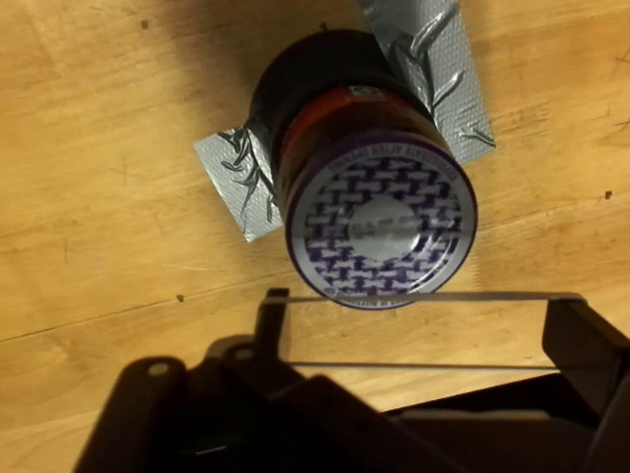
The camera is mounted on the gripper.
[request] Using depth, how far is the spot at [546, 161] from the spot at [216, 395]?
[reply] ~26.9 cm
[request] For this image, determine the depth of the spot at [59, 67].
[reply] ~26.3 cm
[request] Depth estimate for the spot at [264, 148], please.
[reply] ~27.8 cm
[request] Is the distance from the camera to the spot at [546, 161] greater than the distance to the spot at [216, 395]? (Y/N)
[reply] Y
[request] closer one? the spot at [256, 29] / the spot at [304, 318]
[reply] the spot at [256, 29]
